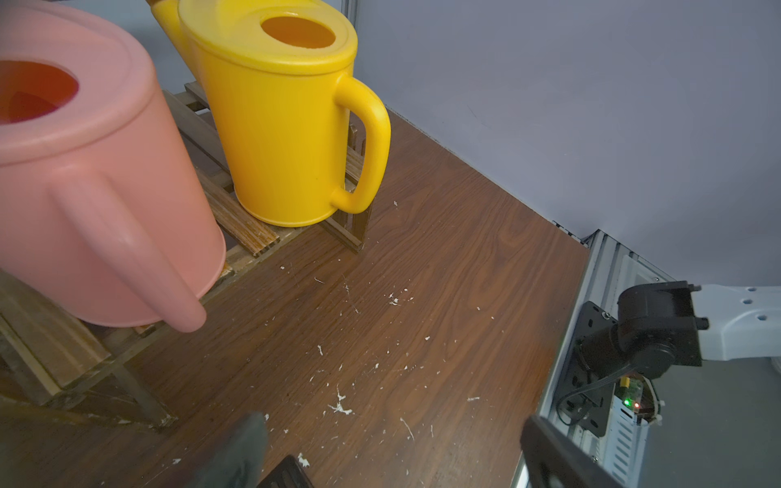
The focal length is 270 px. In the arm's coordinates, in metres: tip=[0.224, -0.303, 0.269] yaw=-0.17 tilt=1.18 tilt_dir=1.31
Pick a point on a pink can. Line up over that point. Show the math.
Pink can: at (112, 239)
Spot straight below the gripper: (341, 478)
Gap right in the image ≈ -0.108 m
Gap up in the image ≈ 0.049 m
Image right, in the arm's axes = (cos(yaw), sin(yaw)) = (cos(-0.17), sin(-0.17)) = (0.986, -0.169)
Image up, in the arm's axes = (-sin(yaw), cos(yaw)) = (0.169, 0.986)
Move = gap right * image right + gap up * image up = -0.108 * (0.986, -0.169) + 0.049 * (0.169, 0.986) = (-0.098, 0.067) m
Goal = tip + move = (0.224, -0.303) + (-0.098, 0.067) = (0.126, -0.236) m
Length of the move = sqrt((-0.098)^2 + 0.067^2) = 0.119 m
Lined up before moving (within 0.02 m)? 0.119 >= 0.02, so no
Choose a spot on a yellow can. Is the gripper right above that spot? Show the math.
Yellow can: at (269, 55)
Spot straight below the gripper: (341, 478)
Gap right in the image ≈ -0.075 m
Gap up in the image ≈ 0.149 m
Image right, in the arm's axes = (cos(yaw), sin(yaw)) = (cos(-0.17), sin(-0.17)) = (0.986, -0.169)
Image up, in the arm's axes = (-sin(yaw), cos(yaw)) = (0.169, 0.986)
Move = gap right * image right + gap up * image up = -0.075 * (0.986, -0.169) + 0.149 * (0.169, 0.986) = (-0.049, 0.160) m
Goal = tip + move = (0.224, -0.303) + (-0.049, 0.160) = (0.175, -0.143) m
Length of the move = sqrt((-0.049)^2 + 0.160^2) = 0.167 m
Lined up (within 0.02 m)? 0.167 >= 0.02, so no
